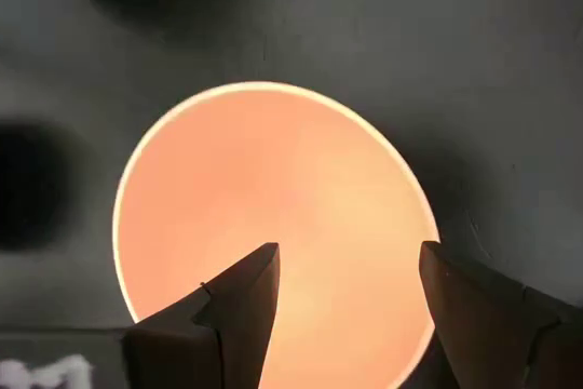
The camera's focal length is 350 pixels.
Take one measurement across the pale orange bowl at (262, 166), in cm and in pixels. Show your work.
Physical size ≈ 15.3 cm
Opposite edges: (113, 235), (437, 235)
Size in the image = 437 - 113 = 324 px
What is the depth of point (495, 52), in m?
0.178
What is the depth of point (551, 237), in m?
0.183
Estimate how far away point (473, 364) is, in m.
0.077
